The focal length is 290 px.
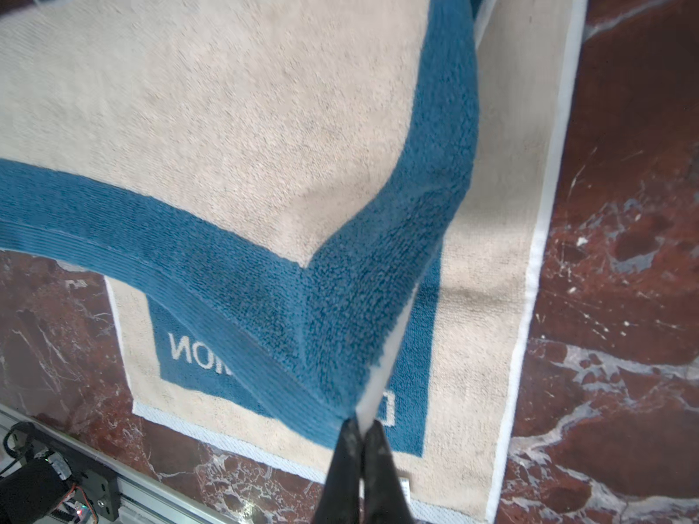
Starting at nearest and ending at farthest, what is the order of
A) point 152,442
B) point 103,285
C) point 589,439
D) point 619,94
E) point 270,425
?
1. point 619,94
2. point 589,439
3. point 270,425
4. point 103,285
5. point 152,442

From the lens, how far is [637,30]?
12.6 cm

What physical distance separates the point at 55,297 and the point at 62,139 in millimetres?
178

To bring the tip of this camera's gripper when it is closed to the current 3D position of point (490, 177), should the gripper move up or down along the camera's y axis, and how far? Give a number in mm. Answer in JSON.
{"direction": "up", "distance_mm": 93}

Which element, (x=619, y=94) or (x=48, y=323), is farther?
(x=48, y=323)

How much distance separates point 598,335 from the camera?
0.510 feet

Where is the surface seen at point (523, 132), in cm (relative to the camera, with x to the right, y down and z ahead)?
(8.9, -6.2, 14.8)

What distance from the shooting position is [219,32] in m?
0.18

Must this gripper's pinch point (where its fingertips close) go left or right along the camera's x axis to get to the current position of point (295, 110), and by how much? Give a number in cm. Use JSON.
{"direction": "left", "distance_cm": 3.2}

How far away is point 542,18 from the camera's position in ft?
0.45

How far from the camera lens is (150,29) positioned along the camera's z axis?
0.20 metres

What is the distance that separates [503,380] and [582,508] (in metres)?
0.09

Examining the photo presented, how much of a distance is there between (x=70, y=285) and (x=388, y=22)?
38.2 centimetres

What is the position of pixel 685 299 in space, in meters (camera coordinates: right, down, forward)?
(0.165, 0.017, 0.139)

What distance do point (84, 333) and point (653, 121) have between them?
1.607 ft

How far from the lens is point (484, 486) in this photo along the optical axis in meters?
0.20

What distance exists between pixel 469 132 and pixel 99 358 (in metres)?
0.41

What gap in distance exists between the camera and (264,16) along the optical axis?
164mm

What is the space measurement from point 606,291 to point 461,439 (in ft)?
0.41

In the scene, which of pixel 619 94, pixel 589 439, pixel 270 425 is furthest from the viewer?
pixel 270 425

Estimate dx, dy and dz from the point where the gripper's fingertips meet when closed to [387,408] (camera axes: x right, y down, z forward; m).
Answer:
(0.025, 0.047, 0.115)

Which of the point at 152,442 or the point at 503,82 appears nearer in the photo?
the point at 503,82

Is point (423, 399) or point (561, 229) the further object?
point (423, 399)

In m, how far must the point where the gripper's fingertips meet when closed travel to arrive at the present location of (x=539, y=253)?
0.13

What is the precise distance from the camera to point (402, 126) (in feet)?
0.52

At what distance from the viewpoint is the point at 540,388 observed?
172 millimetres

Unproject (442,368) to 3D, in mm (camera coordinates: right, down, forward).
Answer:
(61, 65, 190)
